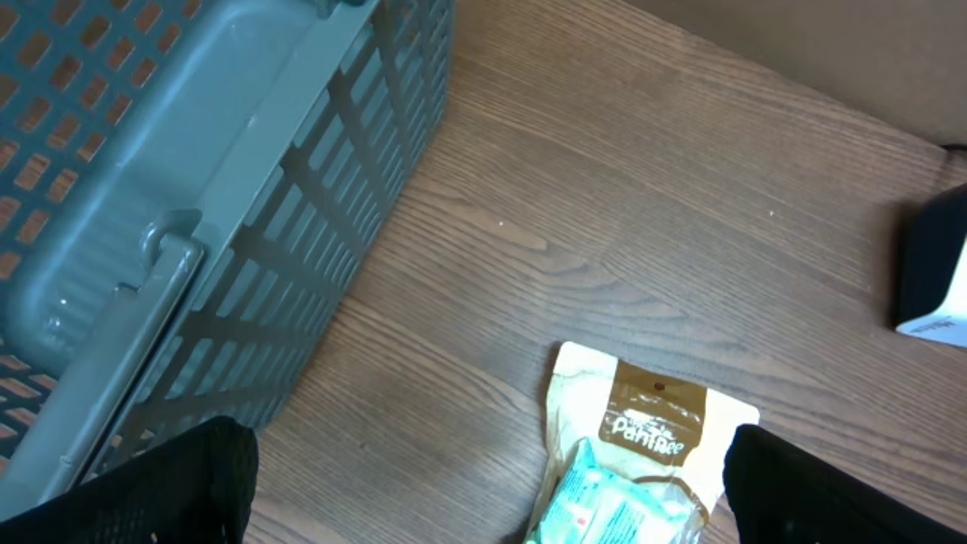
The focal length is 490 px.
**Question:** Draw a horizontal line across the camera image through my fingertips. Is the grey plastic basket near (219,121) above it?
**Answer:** Yes.

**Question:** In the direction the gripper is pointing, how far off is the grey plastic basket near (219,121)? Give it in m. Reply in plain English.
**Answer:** About 0.371 metres along the axis.

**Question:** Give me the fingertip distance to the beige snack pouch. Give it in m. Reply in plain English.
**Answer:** Close to 0.294 metres.

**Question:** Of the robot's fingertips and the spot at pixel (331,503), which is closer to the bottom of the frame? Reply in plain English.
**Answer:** The spot at pixel (331,503) is closer to the bottom edge than the robot's fingertips.

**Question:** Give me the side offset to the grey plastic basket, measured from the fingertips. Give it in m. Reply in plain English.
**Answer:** Maybe 0.233 metres left.

